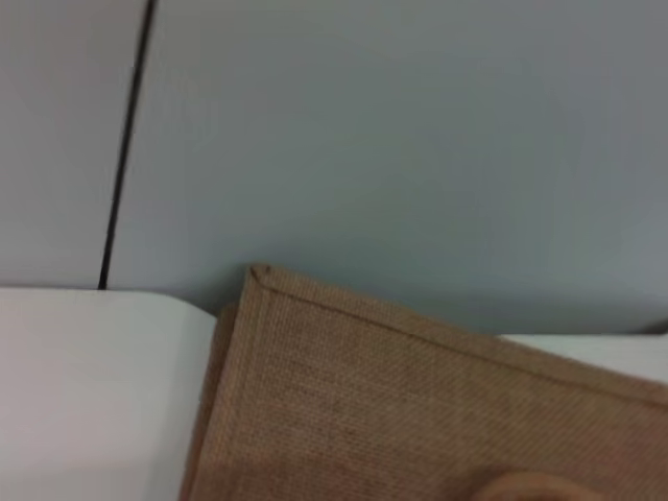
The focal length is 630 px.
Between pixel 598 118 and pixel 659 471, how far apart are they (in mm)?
222

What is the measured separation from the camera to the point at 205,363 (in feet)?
1.088

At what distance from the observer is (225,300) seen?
37.1 centimetres

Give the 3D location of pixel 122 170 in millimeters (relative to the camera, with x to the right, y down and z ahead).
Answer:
(-87, -35, 273)

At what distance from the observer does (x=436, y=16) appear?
0.750ft

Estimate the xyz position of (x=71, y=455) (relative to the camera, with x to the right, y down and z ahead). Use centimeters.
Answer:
(-11.1, 8.8, 28.0)

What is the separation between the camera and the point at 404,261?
1.186 ft

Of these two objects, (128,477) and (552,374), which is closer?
(128,477)

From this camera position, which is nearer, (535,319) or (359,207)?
(359,207)

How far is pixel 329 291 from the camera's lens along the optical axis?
1.149 ft

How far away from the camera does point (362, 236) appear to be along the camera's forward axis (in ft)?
1.102

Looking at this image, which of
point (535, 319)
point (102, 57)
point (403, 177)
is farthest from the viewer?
point (535, 319)

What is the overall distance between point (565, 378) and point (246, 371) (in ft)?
0.650

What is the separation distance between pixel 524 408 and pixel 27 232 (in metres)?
0.280

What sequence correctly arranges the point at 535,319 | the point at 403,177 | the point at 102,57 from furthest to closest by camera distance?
the point at 535,319 > the point at 403,177 > the point at 102,57

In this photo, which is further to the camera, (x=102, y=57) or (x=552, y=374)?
(x=552, y=374)

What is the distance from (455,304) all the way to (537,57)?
7.63 inches

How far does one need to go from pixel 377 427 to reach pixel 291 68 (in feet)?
0.608

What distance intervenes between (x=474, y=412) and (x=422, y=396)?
0.105ft

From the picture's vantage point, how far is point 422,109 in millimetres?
264

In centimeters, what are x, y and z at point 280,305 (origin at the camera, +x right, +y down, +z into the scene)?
(-2.5, 2.8, 34.2)

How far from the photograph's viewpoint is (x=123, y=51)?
0.224 meters

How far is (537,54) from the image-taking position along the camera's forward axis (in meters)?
0.249
